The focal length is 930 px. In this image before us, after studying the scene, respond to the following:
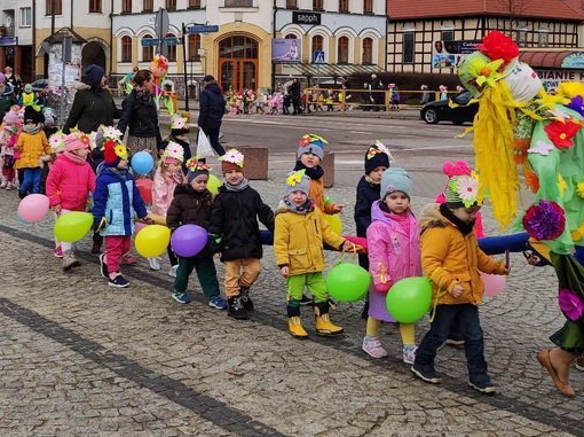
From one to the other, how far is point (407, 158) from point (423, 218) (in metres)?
15.8

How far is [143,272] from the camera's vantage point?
8.69 metres

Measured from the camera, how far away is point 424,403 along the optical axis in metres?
5.44

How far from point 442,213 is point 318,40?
46.4 metres

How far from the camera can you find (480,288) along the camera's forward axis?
221 inches

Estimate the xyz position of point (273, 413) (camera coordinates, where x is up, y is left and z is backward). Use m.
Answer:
(-1.03, 0.11, -5.17)

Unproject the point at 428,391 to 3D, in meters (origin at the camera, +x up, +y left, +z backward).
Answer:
(-0.98, -0.77, -5.64)

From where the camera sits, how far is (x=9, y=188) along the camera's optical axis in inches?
564

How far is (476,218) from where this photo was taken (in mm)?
5589

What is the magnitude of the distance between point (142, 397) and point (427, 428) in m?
1.55

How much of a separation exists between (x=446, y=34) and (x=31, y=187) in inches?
1851

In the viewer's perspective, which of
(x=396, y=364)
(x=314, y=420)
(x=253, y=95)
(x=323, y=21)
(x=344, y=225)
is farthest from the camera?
(x=323, y=21)

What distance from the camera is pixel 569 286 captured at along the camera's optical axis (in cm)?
510

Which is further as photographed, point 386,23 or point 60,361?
point 386,23

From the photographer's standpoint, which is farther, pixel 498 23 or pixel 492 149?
pixel 498 23

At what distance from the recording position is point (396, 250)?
6.01 metres

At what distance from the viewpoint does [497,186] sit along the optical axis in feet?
16.8

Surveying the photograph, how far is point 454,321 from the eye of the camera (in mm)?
5632

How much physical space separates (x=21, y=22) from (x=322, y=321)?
55.8 metres

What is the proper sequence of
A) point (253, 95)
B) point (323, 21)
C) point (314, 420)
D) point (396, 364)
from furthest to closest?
1. point (323, 21)
2. point (253, 95)
3. point (396, 364)
4. point (314, 420)

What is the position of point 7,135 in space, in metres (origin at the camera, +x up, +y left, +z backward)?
(1.22, 4.27, -13.61)

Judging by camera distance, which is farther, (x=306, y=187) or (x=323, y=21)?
(x=323, y=21)

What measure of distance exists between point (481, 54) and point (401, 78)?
42.3 meters
